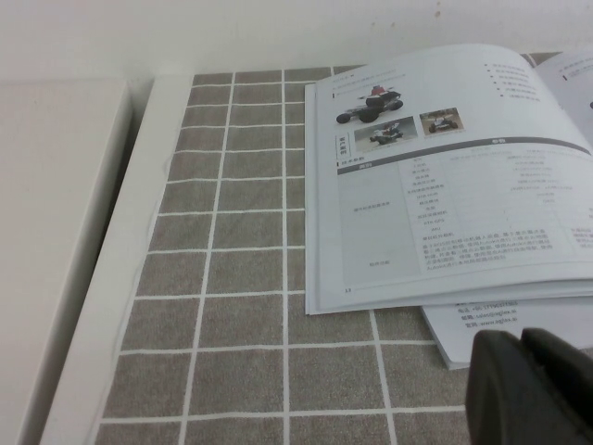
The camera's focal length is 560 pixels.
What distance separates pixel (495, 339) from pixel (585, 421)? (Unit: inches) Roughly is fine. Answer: 1in
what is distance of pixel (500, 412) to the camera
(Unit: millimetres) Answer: 88mm
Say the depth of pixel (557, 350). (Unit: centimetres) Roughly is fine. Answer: 10cm
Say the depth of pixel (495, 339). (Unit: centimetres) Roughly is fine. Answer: 10cm
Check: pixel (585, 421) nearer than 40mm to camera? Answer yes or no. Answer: no
